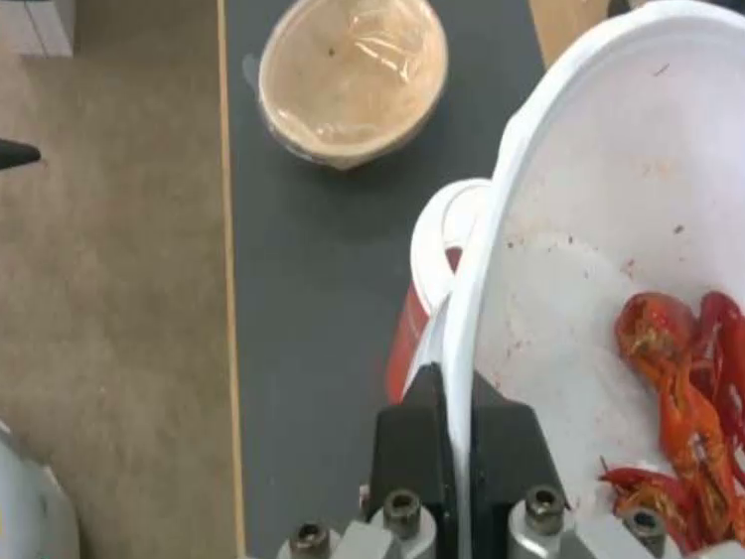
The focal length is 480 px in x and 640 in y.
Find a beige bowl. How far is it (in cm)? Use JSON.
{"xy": [353, 74], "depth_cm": 51.2}
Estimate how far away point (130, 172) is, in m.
1.298
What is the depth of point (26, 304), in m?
1.141
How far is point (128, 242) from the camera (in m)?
1.242
